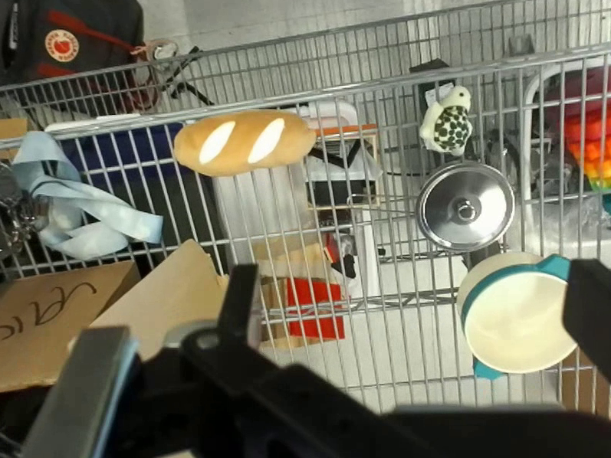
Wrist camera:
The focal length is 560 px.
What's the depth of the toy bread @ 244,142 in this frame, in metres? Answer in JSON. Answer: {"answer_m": 0.544}
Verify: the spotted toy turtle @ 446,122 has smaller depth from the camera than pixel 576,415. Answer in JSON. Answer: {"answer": false}
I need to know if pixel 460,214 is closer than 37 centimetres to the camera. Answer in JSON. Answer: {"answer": false}
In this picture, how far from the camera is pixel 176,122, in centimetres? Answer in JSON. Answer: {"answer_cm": 61.0}
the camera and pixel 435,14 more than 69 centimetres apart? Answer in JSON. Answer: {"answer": true}
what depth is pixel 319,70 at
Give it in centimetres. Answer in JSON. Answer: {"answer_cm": 124.4}
